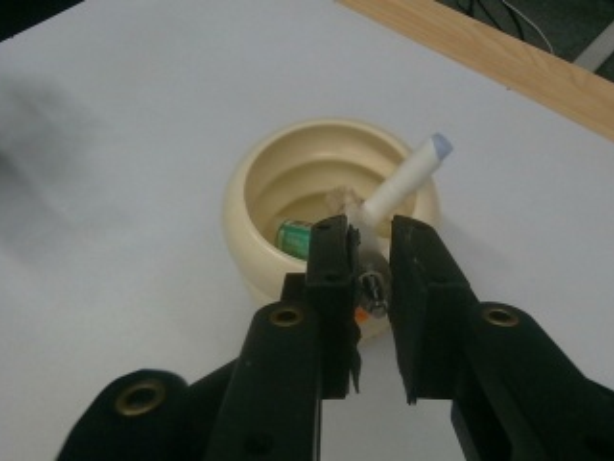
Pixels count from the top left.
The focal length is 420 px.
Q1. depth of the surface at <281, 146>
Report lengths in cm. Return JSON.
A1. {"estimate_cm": 21.2}

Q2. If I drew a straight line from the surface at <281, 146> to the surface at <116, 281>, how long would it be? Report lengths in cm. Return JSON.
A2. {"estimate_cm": 15.1}

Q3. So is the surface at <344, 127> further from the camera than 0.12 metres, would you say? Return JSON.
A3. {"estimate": true}

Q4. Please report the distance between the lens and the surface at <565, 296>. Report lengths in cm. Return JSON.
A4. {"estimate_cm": 25.8}

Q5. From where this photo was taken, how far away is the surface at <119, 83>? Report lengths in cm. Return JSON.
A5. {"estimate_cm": 37.8}

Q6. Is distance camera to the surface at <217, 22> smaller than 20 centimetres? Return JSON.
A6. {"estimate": false}

